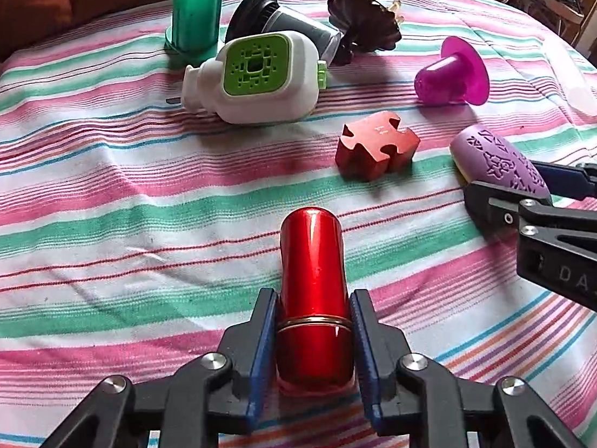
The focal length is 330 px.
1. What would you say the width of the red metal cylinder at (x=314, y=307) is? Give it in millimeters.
23 mm
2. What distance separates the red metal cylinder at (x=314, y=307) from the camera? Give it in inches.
4.1 in
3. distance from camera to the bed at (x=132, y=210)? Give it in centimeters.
14.1 cm
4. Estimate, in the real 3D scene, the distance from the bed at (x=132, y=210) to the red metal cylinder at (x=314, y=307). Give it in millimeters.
99 mm
